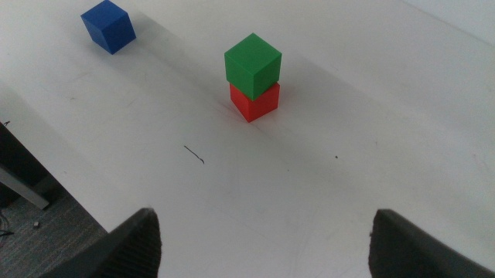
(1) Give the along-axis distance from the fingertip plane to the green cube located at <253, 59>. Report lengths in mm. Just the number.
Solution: 316
